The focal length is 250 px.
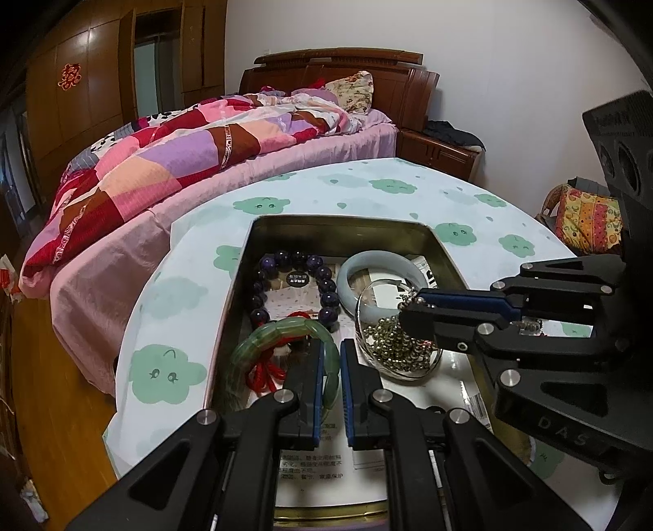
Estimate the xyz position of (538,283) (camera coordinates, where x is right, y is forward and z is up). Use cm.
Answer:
(10.4, 9.3, -0.1)

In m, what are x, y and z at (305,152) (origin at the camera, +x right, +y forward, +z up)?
(-0.099, 0.928, 0.527)

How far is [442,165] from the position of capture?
132.6cm

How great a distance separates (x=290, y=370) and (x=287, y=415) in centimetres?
2.4

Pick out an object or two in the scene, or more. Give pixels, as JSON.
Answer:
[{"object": "metal bead chain", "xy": [396, 347]}, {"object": "green jade bangle", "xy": [285, 347]}]

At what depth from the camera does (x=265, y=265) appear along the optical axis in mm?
195

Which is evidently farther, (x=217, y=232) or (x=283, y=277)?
(x=217, y=232)

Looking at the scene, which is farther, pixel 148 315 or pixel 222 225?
pixel 222 225

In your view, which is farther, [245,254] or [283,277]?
[283,277]

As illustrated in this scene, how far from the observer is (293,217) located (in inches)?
7.61

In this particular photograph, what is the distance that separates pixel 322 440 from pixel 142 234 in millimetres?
675

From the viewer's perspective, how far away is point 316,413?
2.93 inches

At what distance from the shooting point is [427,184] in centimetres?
35.5

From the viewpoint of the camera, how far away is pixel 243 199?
284mm

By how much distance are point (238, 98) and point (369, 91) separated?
0.882 metres

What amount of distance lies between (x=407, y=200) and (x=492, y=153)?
1689 mm

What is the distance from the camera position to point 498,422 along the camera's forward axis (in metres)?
0.101

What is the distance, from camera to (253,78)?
188.1cm
